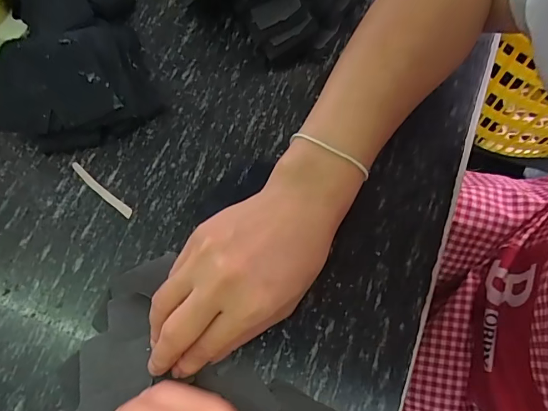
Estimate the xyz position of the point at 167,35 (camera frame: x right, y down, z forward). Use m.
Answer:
(-0.095, -0.149, 0.372)

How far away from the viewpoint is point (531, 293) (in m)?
0.389

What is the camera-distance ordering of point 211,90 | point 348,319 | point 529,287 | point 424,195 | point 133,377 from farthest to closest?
point 529,287, point 211,90, point 424,195, point 348,319, point 133,377

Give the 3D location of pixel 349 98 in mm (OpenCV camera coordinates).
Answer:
(46, -65, 263)

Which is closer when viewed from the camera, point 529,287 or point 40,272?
point 40,272

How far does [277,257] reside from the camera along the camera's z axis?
221 millimetres

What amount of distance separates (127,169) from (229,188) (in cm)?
8.4

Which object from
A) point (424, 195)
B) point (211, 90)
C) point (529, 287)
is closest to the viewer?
point (424, 195)

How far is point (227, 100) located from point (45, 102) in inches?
5.61

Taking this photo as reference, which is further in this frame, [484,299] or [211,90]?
[484,299]

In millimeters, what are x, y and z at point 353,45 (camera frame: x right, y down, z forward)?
(52, -105, 287)

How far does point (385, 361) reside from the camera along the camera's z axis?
271 millimetres

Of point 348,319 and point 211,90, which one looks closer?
point 348,319

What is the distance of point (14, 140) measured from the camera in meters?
0.325

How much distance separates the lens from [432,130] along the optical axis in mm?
343

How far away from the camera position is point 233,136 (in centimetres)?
33.6

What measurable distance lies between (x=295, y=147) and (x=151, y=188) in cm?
12.4

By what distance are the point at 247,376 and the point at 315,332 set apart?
5.4 centimetres

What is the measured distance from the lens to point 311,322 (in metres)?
0.279

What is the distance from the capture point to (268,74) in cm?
36.1

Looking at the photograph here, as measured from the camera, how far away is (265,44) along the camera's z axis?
0.357 metres

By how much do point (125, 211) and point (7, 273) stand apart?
0.095 meters

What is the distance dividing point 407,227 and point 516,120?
24.89 inches
